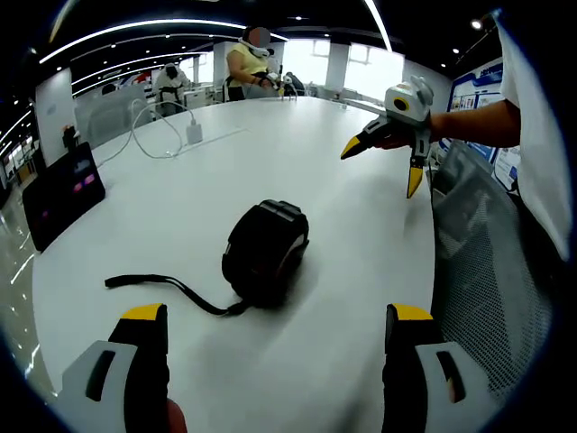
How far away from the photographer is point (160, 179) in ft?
1.09

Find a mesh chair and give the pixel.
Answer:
(492, 270)

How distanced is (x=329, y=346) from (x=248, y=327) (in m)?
0.08

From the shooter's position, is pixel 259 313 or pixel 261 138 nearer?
pixel 259 313

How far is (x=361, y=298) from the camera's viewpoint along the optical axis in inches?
7.47

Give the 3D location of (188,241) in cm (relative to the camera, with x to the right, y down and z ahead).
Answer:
(-12.4, 2.9, 22.7)

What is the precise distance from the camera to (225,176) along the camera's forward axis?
1.146 ft

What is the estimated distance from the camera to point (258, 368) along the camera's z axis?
0.417 feet

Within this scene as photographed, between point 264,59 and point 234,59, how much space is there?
27.3 cm

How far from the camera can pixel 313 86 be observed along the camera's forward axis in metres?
4.02

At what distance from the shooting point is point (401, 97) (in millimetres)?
204

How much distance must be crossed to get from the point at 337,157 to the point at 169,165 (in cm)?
42.3

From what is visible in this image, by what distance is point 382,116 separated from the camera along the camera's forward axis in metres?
0.28

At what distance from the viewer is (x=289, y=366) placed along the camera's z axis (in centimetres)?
13.2

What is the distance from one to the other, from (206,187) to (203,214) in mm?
75

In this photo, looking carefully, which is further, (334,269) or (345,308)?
(334,269)

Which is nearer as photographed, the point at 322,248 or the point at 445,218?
the point at 322,248

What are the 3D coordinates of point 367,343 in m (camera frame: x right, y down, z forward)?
(0.085, 0.126, 0.151)

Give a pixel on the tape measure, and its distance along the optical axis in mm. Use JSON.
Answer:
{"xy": [267, 251], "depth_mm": 132}
